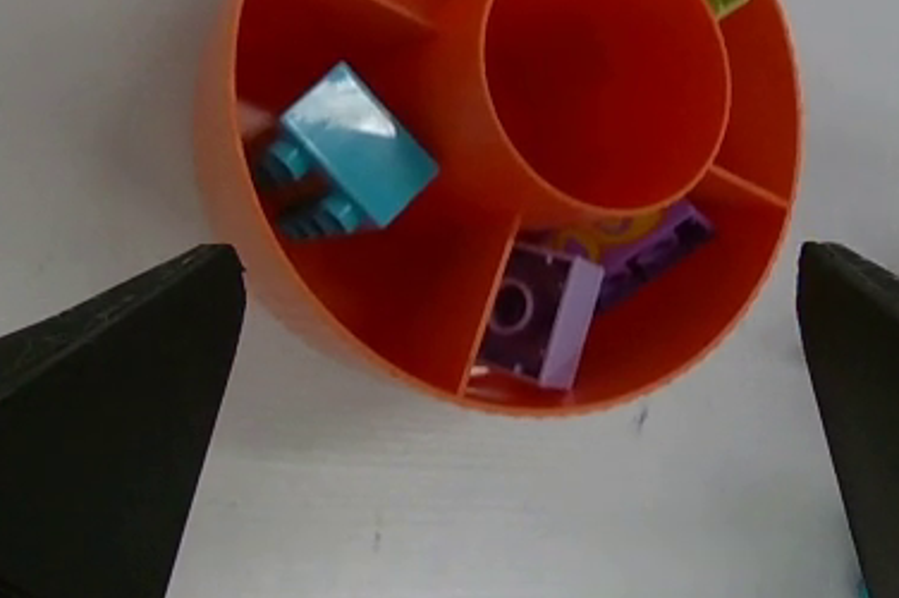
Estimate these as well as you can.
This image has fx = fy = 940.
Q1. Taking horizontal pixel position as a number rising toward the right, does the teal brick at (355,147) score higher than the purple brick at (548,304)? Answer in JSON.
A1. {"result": "no"}

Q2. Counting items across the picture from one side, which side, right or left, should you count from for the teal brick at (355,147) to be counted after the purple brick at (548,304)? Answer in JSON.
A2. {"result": "right"}

